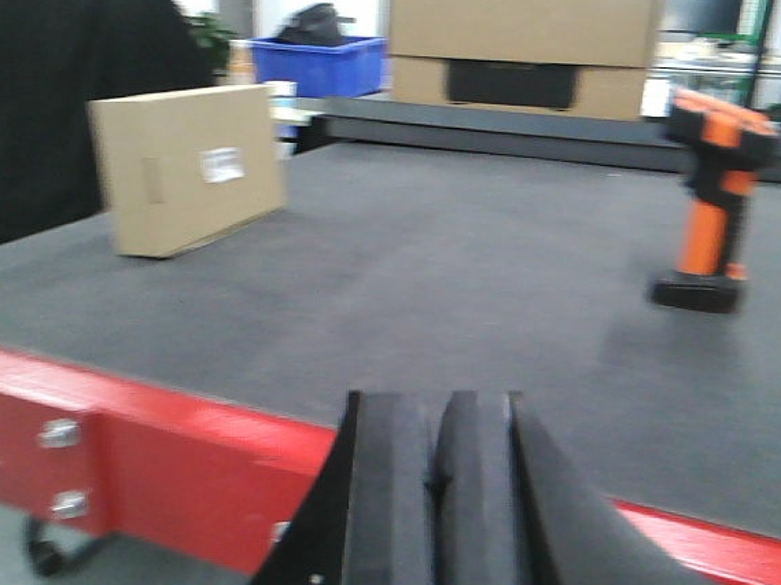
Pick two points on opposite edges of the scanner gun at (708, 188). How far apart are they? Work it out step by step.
Real size ≈ 17.2 cm
Edges: (679, 308), (730, 103)
Size in the image = √((730 − 679)² + (308 − 103)²) = 211 px
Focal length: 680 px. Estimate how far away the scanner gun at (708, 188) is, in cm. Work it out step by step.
Distance = focal length × real size ÷ size in the image = 680 × 17.2 ÷ 211 = 55.4 cm
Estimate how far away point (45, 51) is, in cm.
132.6
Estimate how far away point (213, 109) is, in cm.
72.5
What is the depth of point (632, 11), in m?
1.082
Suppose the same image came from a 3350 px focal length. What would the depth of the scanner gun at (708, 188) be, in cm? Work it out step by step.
Distance = focal length × real size ÷ size in the image = 3350 × 17.2 ÷ 211 = 273.1 cm
